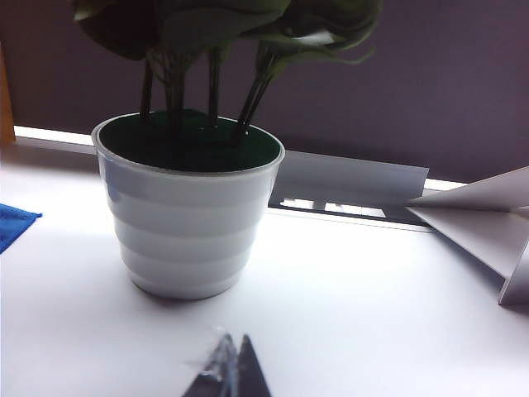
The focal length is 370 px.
The blue cloth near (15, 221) is located 16.2 in from the end effector's fingertips.
Measured sideways from the fingers, the position of the plant pot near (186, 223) is 2.3 in to the left.
The approach depth from the fingertips to the plant pot is about 7.0 in.
